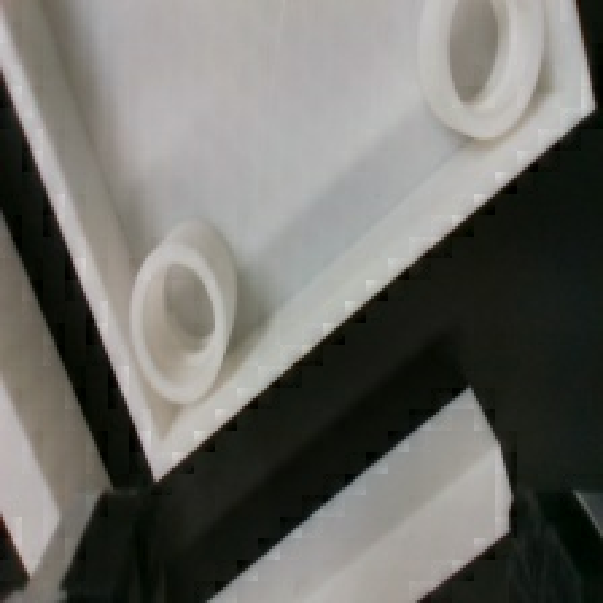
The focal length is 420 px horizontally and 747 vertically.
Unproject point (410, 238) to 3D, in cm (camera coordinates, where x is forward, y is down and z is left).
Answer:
(13.7, -1.1, -3.4)

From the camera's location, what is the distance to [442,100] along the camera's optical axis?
0.441ft

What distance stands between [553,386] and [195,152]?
0.506 ft

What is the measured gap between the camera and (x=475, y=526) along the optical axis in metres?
0.136

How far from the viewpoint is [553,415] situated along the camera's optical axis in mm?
179

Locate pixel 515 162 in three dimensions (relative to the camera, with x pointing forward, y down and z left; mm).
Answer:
(131, -23, -64)

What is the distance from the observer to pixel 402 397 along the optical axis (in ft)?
0.581

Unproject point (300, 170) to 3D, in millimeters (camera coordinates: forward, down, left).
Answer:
(160, -27, 2)

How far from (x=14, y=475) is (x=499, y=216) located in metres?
0.189

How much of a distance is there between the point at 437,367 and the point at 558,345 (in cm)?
5.0

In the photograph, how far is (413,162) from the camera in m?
0.158

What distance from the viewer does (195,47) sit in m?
0.154

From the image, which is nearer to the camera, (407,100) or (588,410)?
(407,100)

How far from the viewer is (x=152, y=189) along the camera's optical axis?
0.530ft

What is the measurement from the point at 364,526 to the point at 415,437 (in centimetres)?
3.2

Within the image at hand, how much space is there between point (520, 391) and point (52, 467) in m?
0.185

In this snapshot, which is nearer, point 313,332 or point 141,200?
point 313,332

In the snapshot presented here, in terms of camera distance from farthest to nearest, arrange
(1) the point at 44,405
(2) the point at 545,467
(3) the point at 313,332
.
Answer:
(2) the point at 545,467
(1) the point at 44,405
(3) the point at 313,332

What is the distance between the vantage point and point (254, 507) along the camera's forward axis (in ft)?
0.612

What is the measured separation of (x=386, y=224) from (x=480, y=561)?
0.101 meters

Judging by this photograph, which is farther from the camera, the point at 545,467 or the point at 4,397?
the point at 545,467

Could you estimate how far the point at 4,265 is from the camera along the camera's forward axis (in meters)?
0.160

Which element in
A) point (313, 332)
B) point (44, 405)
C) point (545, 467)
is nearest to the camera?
point (313, 332)
